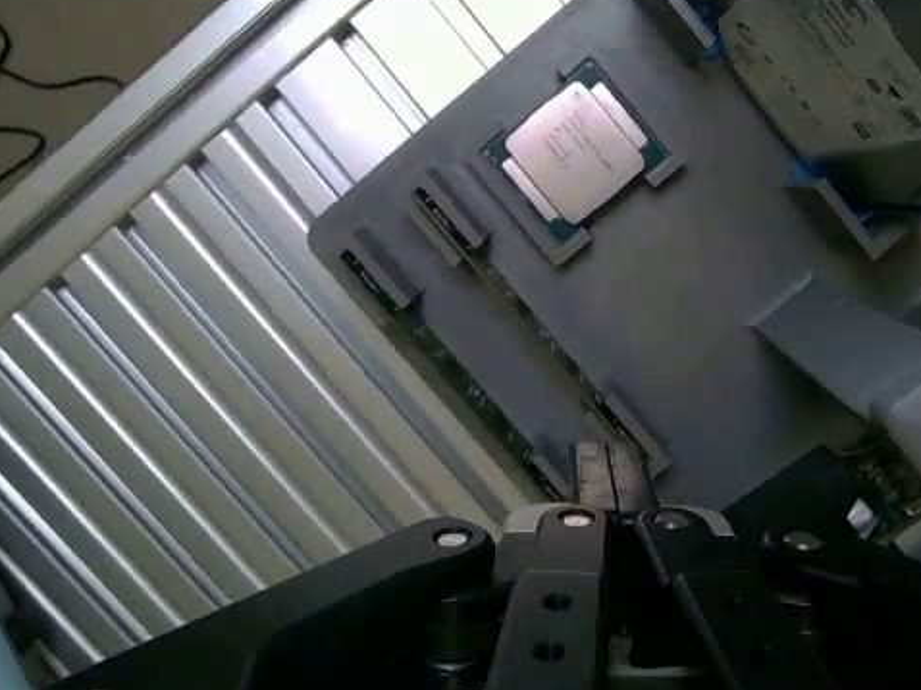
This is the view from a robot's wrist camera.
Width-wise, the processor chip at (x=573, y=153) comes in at 5 centimetres.
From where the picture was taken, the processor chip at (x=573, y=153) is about 28 centimetres away.
